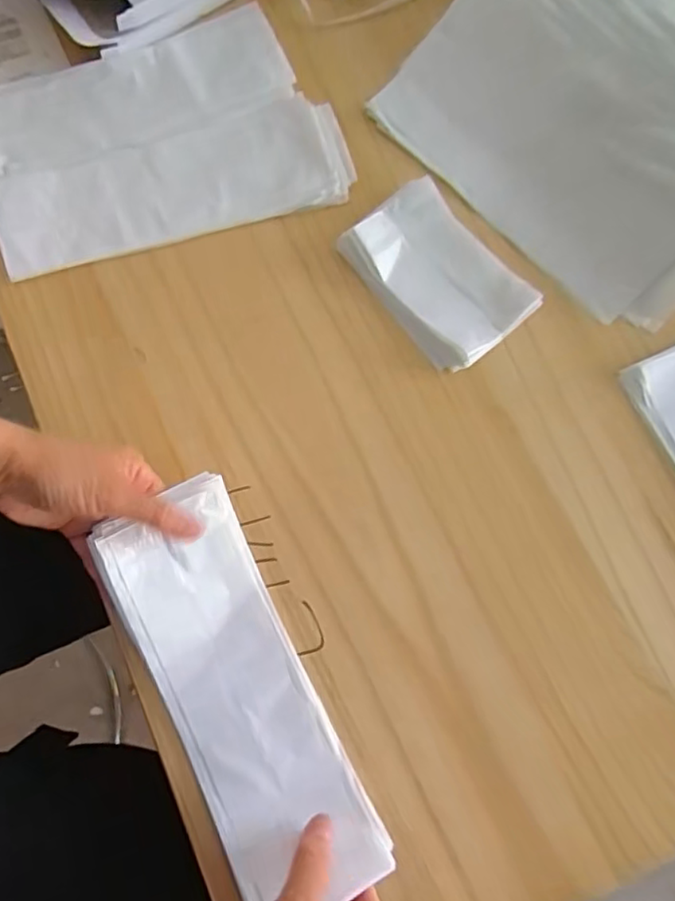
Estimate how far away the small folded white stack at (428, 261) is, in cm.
45.4
